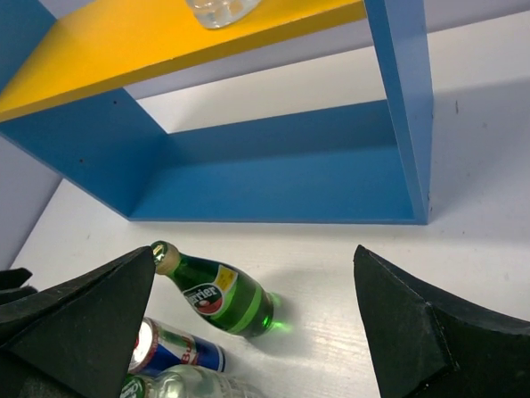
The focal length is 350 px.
Prompt: Distance, please: fingertips to the green bottle. Use inches. Answer in a sentence.
Response: It measures 8.2 inches.

Prompt: The can, left of the hand or right of it? Tell me briefly.
Response: Confirmed: left.

Prompt: How much distance separates the camera from the can? Use inches. Tell me briefly.
Response: Close to 13.1 inches.

